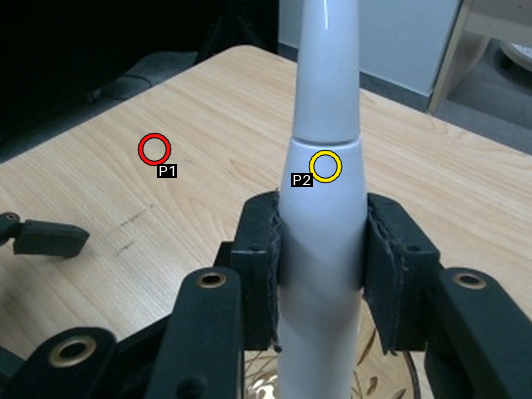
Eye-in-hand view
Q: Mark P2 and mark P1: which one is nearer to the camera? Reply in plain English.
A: Mark P2, by the look of it.
